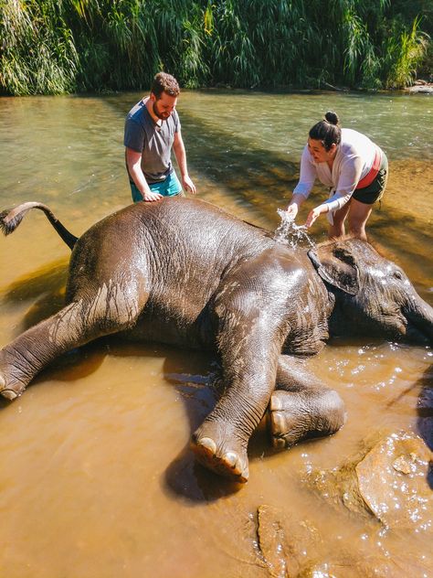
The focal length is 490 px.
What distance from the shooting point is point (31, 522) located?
2.33 meters

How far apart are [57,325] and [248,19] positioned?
18.0m

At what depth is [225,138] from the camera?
10414mm

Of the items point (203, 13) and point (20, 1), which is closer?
point (20, 1)

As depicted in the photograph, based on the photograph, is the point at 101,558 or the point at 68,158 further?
the point at 68,158

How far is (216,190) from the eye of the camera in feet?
23.0

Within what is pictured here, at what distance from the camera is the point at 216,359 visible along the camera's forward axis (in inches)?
139

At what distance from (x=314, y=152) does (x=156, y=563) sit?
3.33m

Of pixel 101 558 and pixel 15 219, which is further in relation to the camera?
pixel 15 219

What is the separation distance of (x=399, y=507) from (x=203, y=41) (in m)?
17.9

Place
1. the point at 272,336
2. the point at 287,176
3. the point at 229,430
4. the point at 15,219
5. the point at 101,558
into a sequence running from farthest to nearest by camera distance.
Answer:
the point at 287,176 → the point at 15,219 → the point at 272,336 → the point at 229,430 → the point at 101,558

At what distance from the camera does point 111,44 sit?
647 inches

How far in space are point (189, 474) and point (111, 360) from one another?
3.84 feet

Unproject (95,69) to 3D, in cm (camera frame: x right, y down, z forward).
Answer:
(-408, -737, 1662)

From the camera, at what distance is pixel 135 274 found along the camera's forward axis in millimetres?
3430

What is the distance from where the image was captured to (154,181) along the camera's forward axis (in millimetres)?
4895

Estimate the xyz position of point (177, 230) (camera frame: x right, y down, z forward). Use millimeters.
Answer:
(-286, -435, 3641)

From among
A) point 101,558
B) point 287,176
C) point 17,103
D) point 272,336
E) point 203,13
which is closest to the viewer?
point 101,558

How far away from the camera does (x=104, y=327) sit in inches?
131

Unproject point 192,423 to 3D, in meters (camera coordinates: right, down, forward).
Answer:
(-0.15, 0.81, 2.96)

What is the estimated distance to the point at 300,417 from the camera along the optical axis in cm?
280

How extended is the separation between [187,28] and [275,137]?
866cm

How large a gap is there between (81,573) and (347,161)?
11.8ft
